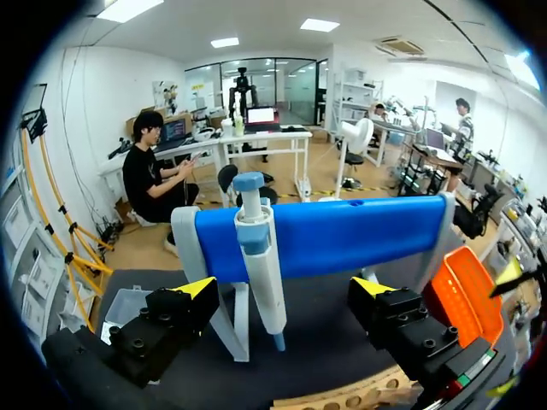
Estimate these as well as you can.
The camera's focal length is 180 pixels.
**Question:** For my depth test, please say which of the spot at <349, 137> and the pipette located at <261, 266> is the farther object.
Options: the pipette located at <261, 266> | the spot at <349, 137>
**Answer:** the spot at <349, 137>

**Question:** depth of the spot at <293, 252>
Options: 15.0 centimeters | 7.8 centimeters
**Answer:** 15.0 centimeters

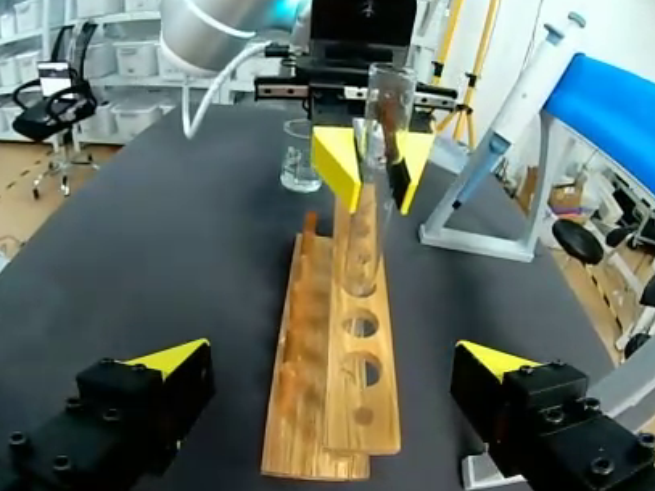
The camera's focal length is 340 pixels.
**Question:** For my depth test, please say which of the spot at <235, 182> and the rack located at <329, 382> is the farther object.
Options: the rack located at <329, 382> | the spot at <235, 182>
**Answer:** the spot at <235, 182>

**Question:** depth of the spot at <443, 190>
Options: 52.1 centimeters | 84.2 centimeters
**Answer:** 52.1 centimeters

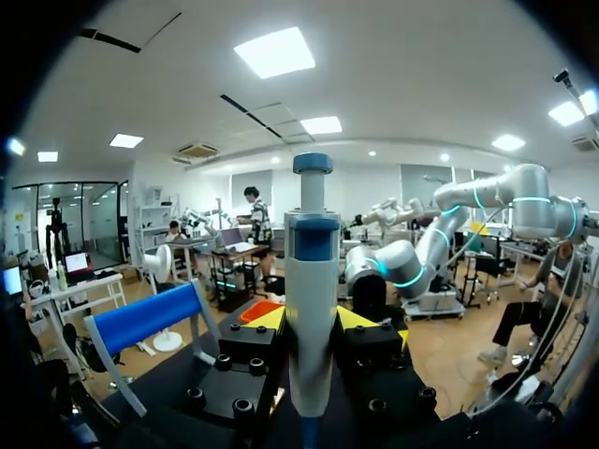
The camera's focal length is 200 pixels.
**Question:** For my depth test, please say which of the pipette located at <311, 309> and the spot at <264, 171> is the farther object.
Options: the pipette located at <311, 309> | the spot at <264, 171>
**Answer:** the spot at <264, 171>

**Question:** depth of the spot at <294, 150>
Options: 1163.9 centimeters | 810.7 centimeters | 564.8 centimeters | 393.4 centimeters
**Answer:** 393.4 centimeters

